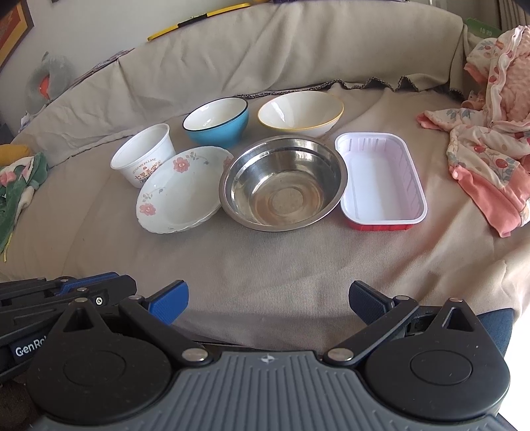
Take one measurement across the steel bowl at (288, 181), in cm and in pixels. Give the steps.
True span ≈ 17.0 cm
Opposite edges: (220, 183), (346, 183)
Span in pixels = 346 − 220 = 126 px
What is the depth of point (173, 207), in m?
0.412
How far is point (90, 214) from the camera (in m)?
0.505
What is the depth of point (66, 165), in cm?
79.9
